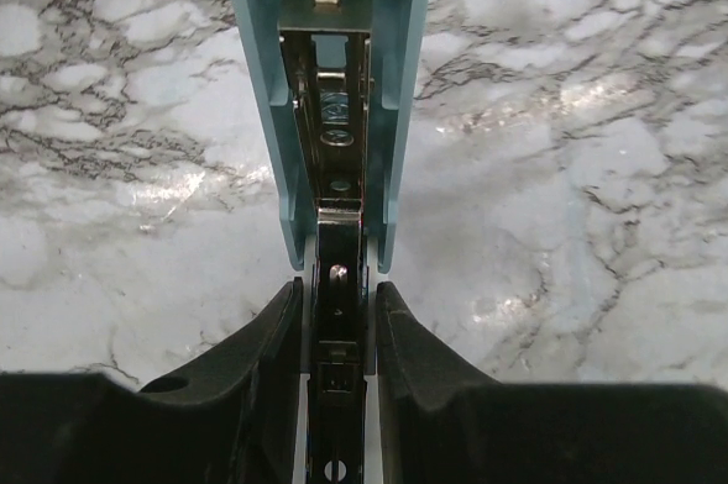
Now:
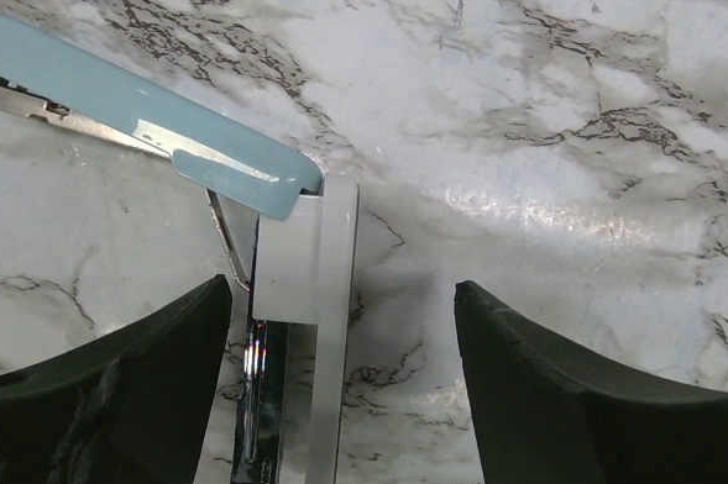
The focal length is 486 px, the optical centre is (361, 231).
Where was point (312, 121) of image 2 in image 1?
[221, 176]
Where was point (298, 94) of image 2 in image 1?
[203, 160]
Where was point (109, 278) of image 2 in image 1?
[133, 344]
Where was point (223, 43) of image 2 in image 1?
[134, 148]
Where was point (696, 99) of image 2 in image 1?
[502, 30]
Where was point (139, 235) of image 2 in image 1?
[139, 307]
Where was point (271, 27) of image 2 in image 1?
[162, 121]
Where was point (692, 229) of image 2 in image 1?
[540, 129]
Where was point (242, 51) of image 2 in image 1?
[150, 147]
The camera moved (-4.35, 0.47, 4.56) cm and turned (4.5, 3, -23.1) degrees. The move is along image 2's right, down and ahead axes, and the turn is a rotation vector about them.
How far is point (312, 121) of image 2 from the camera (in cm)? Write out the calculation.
Same point in image 1: (221, 176)
Lens distortion: small
With the camera's turn undone = (221, 176) rotated by (-4.5, -3, 23.1) degrees = (221, 157)
Parallax in x = 221 - 312 = -91 px
Pixels from centre = 221 - 361 = -140 px
Depth = (focal length * move right - pixels from centre * move ahead) / parallax = (486 * (-4.35) - (-140) * 4.56) / (-91) = (-2114.1 - (-638.4)) / (-91) = -1475.7 / (-91) = 16.2 cm
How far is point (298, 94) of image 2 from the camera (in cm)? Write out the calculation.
Same point in image 1: (203, 160)
Lens distortion: small
With the camera's turn undone = (203, 160) rotated by (-4.5, -3, 23.1) degrees = (211, 135)
Parallax in x = 211 - 298 = -87 px
Pixels from centre = 211 - 361 = -150 px
Depth = (focal length * move right - pixels from centre * move ahead) / parallax = (486 * (-4.35) - (-150) * 4.56) / (-87) = (-2114.1 - (-684)) / (-87) = -1430.1 / (-87) = 16.4 cm
